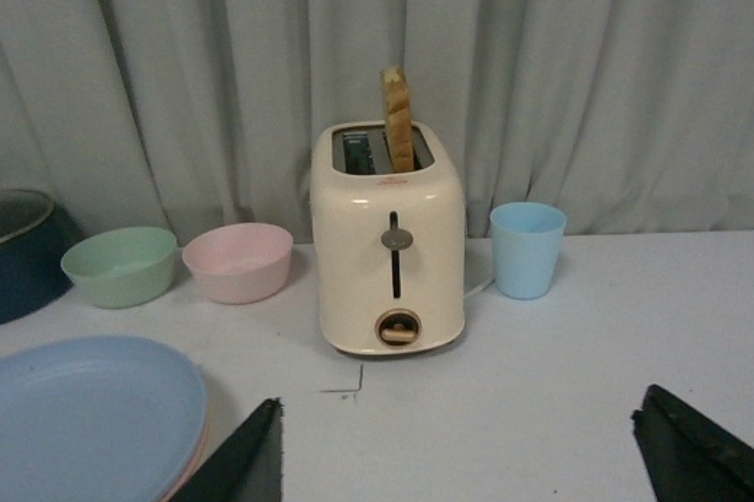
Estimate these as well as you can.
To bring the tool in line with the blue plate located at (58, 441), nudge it left.
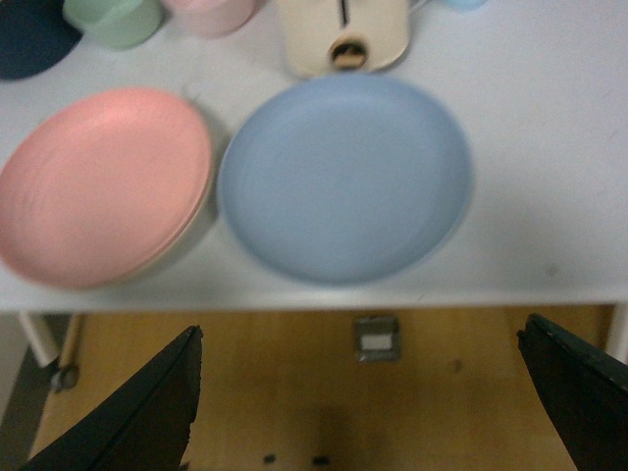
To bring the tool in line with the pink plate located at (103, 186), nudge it left.
